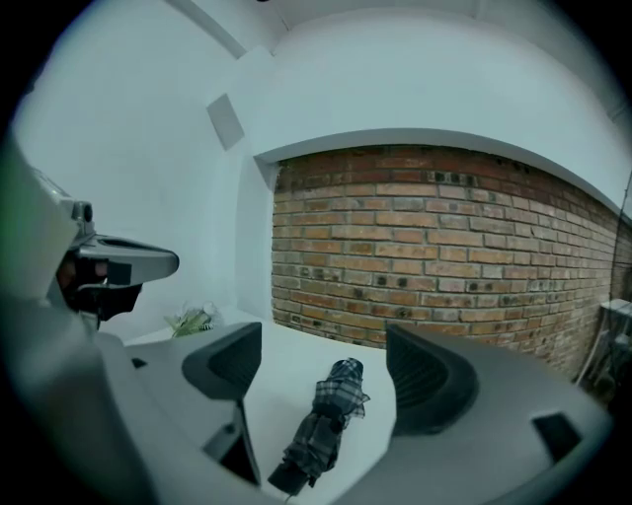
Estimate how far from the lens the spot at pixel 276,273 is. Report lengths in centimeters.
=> It's about 70.5 cm away.
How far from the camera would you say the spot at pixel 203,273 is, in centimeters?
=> It's 54.1 cm away.
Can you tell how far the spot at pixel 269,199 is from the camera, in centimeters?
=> Estimated at 69.4 cm.
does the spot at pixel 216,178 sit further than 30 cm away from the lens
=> Yep
